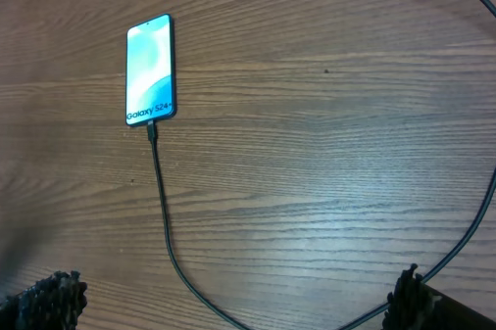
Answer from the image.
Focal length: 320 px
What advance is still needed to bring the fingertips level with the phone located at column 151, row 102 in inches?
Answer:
13.7 inches
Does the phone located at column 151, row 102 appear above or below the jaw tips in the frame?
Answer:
Above
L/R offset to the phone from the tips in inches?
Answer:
Left 4.7 inches
